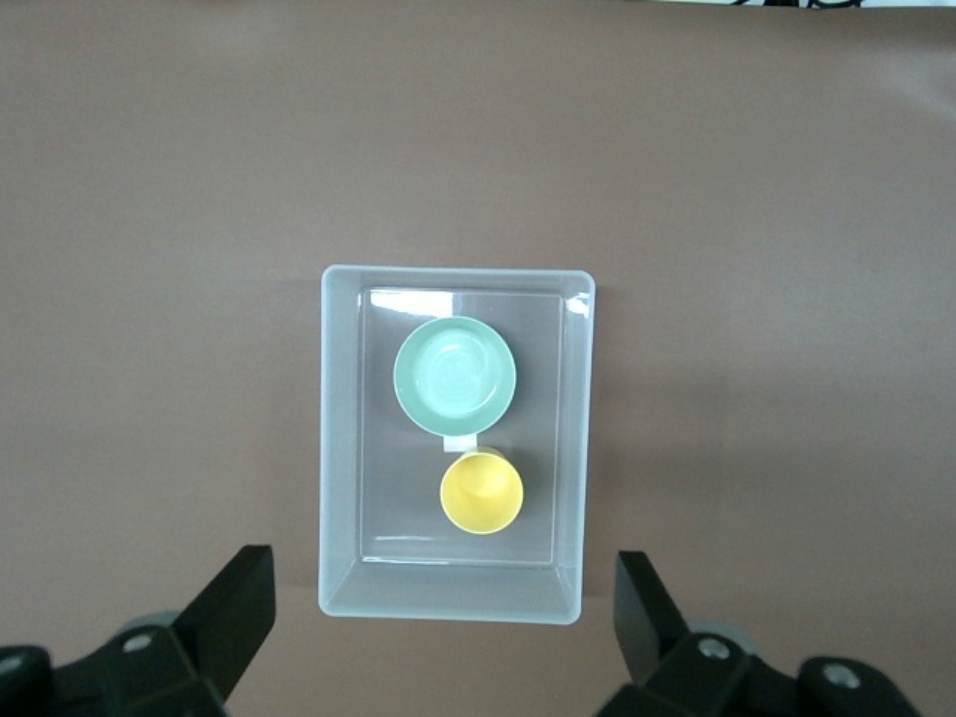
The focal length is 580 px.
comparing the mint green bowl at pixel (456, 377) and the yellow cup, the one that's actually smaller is the yellow cup.
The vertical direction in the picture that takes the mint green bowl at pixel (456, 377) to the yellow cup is down.
